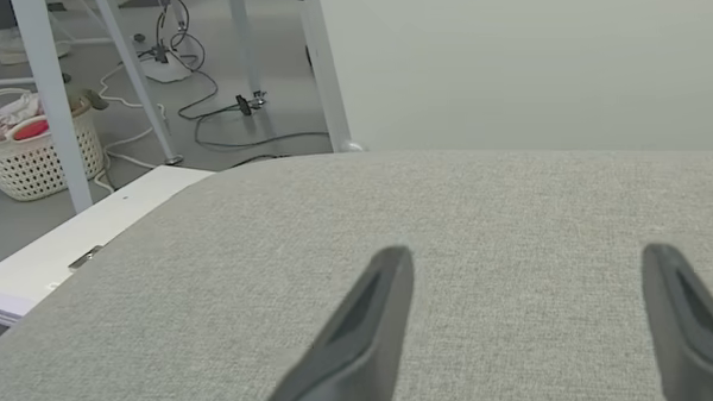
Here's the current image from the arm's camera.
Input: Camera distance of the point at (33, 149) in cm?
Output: The estimated depth of the point at (33, 149) from the camera is 143.6 cm.
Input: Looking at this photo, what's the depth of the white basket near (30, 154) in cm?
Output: The depth of the white basket near (30, 154) is 143.5 cm.
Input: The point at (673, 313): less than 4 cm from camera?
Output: Nope
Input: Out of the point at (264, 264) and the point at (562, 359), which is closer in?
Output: Of the two, the point at (264, 264) and the point at (562, 359), the one nearest the camera is the point at (562, 359).
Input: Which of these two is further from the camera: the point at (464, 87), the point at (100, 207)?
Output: Depth comparison of the point at (464, 87) and the point at (100, 207): the farther is the point at (100, 207).
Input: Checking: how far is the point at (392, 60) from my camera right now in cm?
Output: The camera is separated from the point at (392, 60) by 70.4 cm.
